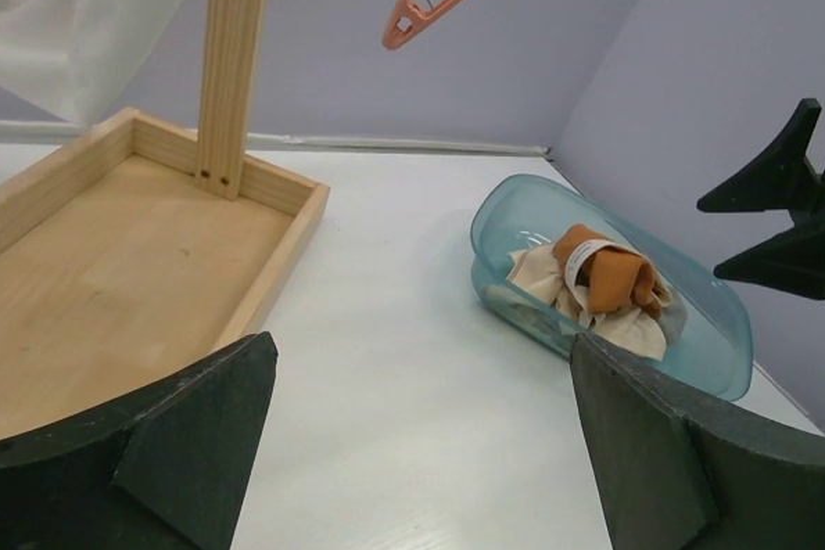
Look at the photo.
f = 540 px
- Depth to the shallow wooden tray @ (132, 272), please. A rough figure will do.
- 19 inches
- Horizontally speaking, is the shallow wooden tray right of the tool tip?
- no
- Test item: indicate whether the white cloth @ (83, 9) is located left or right of the gripper.
- left
